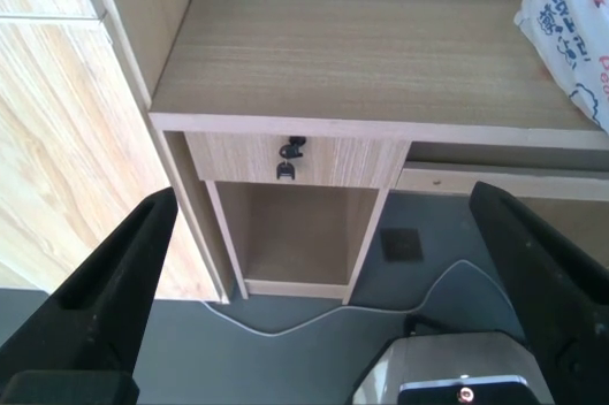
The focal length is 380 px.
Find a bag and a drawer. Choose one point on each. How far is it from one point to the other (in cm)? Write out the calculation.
Bag: pixel (590, 35), depth: about 38.9 cm
Drawer: pixel (344, 161), depth: about 50.7 cm
Difference across the image: about 26.3 cm
Depth difference = 50.7 - 38.9 = 11.8 cm
Total distance = sqrt(difference across the image^2 + depth difference^2) = sqrt(26.3^2 + 11.8^2) = 28.8 cm
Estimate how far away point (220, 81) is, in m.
0.462
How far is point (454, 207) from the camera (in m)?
1.196
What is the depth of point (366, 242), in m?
0.725
